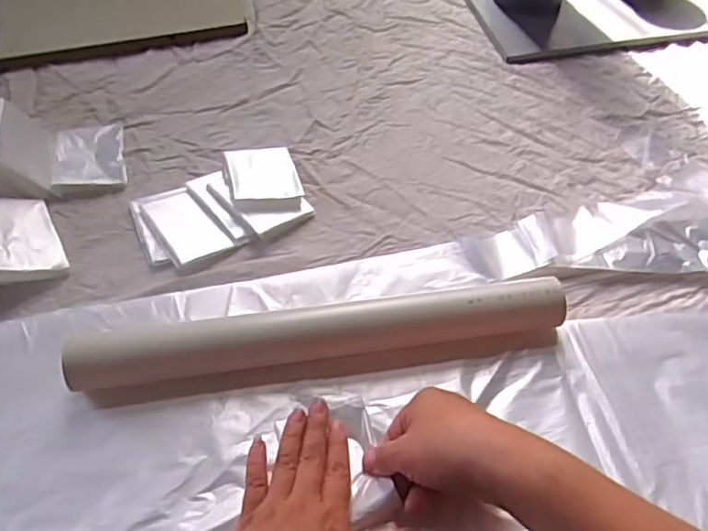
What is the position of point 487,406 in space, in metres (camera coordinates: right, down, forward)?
(0.096, 0.101, 0.451)

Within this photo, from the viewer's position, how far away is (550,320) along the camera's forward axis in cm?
47.5

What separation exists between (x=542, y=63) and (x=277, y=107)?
0.32m

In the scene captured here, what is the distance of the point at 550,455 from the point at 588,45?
626 mm

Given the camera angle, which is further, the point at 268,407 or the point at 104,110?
the point at 104,110

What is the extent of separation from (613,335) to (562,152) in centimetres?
22.5

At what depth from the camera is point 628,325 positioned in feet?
1.61

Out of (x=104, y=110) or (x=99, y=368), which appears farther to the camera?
(x=104, y=110)

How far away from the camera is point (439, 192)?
23.54 inches

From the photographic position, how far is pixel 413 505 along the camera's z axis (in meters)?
0.40

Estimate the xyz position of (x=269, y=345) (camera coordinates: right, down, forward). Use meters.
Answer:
(-0.063, 0.060, 0.469)

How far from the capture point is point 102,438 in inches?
16.98

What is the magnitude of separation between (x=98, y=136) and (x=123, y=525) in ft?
1.29

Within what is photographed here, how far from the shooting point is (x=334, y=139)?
643 millimetres

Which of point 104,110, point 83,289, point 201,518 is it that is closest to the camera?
point 201,518

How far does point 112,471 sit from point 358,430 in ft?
0.54

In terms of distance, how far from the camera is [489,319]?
47.0cm

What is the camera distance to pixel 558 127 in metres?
0.66

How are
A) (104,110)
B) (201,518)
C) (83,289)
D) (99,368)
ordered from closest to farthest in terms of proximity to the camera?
(201,518) → (99,368) → (83,289) → (104,110)

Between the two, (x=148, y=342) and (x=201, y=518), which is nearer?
(x=201, y=518)

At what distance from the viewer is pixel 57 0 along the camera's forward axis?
77.8cm

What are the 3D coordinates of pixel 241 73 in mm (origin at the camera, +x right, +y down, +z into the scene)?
(-127, -216, 710)

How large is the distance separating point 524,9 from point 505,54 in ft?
0.38
